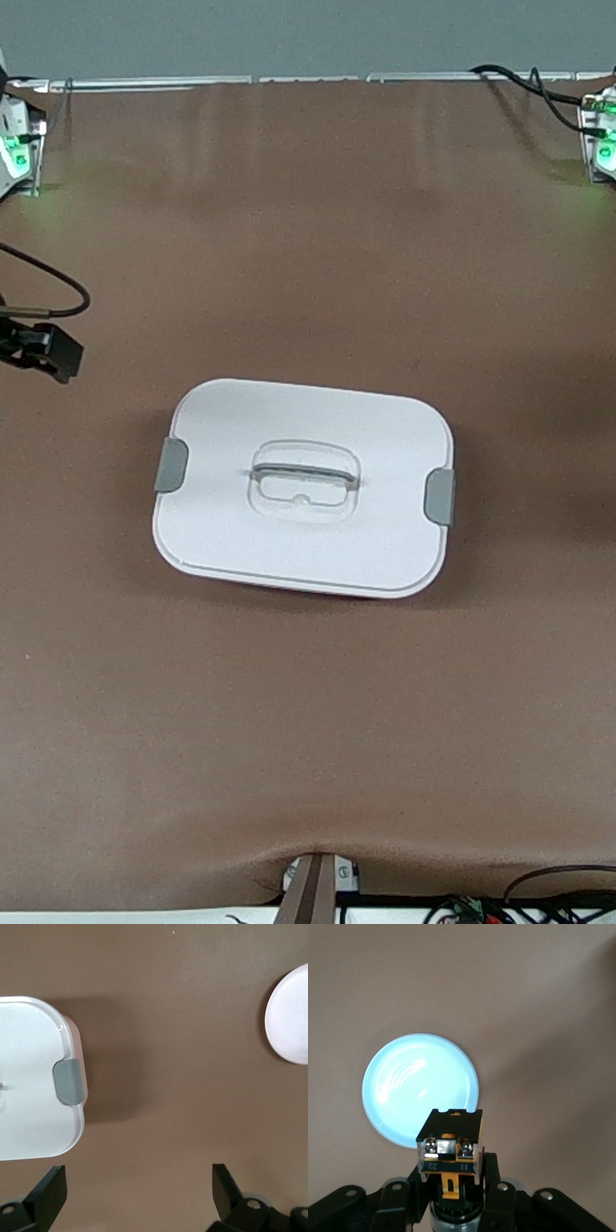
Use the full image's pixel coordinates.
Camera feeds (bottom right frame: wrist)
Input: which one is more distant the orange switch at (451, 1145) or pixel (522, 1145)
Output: Pixel (522, 1145).
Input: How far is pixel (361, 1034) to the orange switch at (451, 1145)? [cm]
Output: 36.1 centimetres.
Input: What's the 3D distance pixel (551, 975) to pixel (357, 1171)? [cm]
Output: 47.0 centimetres.
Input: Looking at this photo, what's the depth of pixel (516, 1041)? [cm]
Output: 42.9 centimetres.
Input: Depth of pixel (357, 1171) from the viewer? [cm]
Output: 43.9 centimetres.
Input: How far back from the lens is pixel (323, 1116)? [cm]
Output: 43.1 centimetres.
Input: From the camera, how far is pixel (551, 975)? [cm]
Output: 42.2 centimetres.
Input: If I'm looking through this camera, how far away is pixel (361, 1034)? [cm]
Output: 42.3 centimetres.
